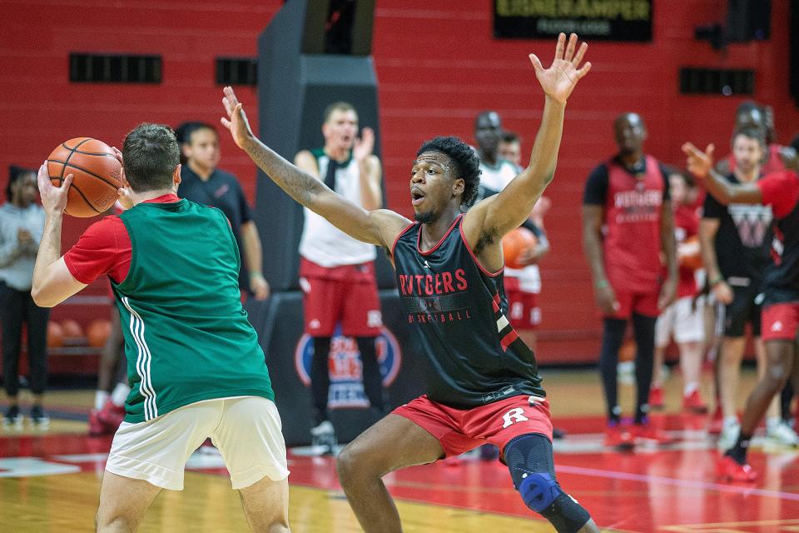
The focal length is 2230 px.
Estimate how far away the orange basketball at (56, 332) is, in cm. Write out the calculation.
Opposite edges: (55, 321), (54, 347)
True size ≈ 27.4 cm
Size in the image = √((55 - 54)² + (347 - 321)²) = 26 px
Distance = focal length × true size / size in the image = 2230 × 27.4 / 26 = 2350.1 cm
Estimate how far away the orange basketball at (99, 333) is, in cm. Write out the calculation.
Opposite edges: (98, 319), (98, 347)
True size ≈ 29.5 cm
Size in the image = 347 - 319 = 28 px
Distance = focal length × true size / size in the image = 2230 × 29.5 / 28 = 2349.5 cm
